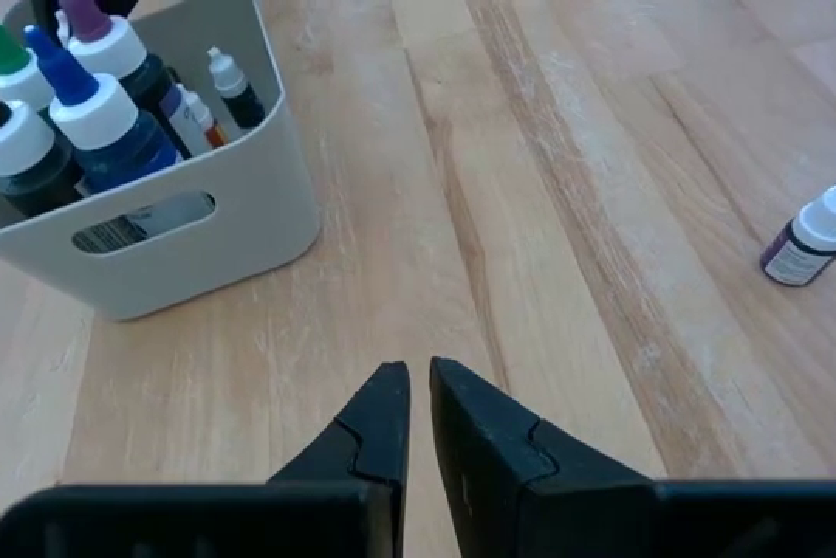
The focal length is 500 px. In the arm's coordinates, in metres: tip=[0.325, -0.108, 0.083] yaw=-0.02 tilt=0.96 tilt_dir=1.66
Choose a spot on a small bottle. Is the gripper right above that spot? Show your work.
Small bottle: at (819, 233)
Where the gripper would land: (435, 475)
Gap right in the image ≈ 0.139 m
Gap up in the image ≈ 0.065 m
Image right, in the arm's axes = (cos(yaw), sin(yaw)) = (cos(-0.02), sin(-0.02)) = (1.000, -0.020)
Image up, in the arm's axes = (-sin(yaw), cos(yaw)) = (0.020, 1.000)
Move = gap right × image right + gap up × image up = 0.139 × (1.000, -0.020) + 0.065 × (0.020, 1.000) = (0.140, 0.062) m
Goal = tip + move = (0.325, -0.108) + (0.140, 0.062) = (0.465, -0.046) m
Distance to move = √(0.140² + 0.062²) = 0.153 m
Lined up (within 0.02 m)? 0.153 ≥ 0.02, so no
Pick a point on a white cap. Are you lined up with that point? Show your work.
White cap: at (8, 149)
Where the gripper would land: (435, 475)
Gap right in the image ≈ -0.141 m
Gap up in the image ≈ 0.097 m
Image right, in the arm's axes = (cos(yaw), sin(yaw)) = (cos(-0.02), sin(-0.02)) = (1.000, -0.020)
Image up, in the arm's axes = (-sin(yaw), cos(yaw)) = (0.020, 1.000)
Move = gap right × image right + gap up × image up = -0.141 × (1.000, -0.020) + 0.097 × (0.020, 1.000) = (-0.139, 0.100) m
Goal = tip + move = (0.325, -0.108) + (-0.139, 0.100) = (0.186, -0.008) m
Distance to move = √((-0.139)² + 0.100²) = 0.171 m
Lined up (within 0.02 m)? 0.171 ≥ 0.02, so no
